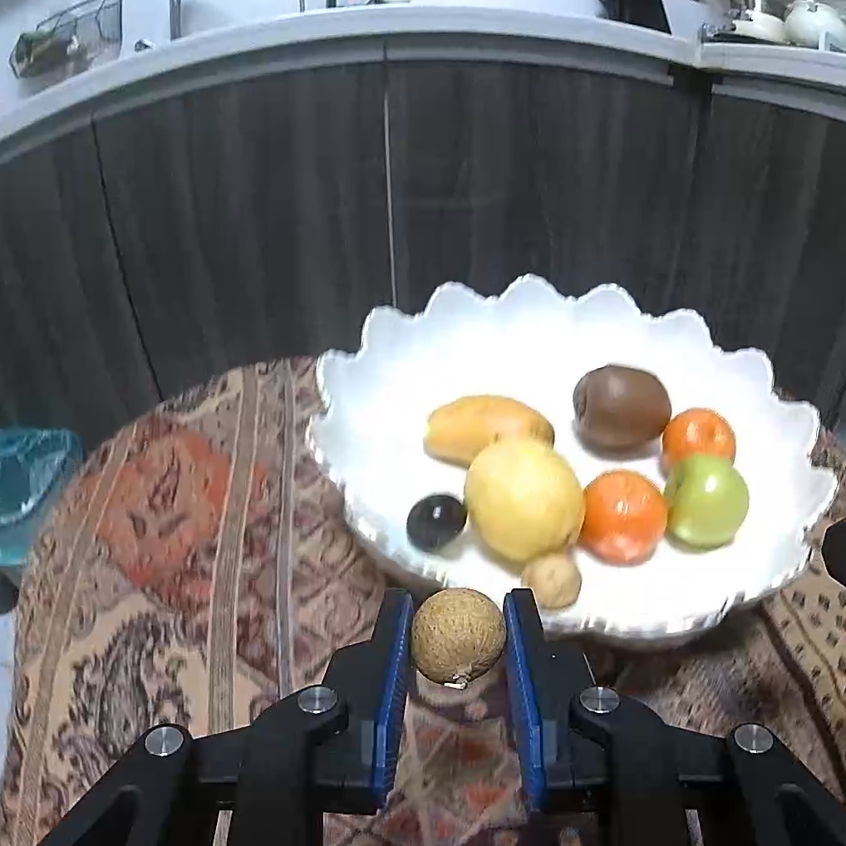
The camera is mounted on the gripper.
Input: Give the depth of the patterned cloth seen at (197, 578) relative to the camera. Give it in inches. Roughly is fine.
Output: 10 inches.
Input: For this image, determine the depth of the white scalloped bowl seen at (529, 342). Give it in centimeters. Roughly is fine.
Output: 36 centimeters.
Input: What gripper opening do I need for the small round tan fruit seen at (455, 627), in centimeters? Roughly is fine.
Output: 2 centimeters.
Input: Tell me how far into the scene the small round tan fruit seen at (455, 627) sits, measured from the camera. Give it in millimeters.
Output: 109 millimeters.
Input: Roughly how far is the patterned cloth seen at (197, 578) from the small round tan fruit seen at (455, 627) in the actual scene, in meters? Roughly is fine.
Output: 0.19 meters.
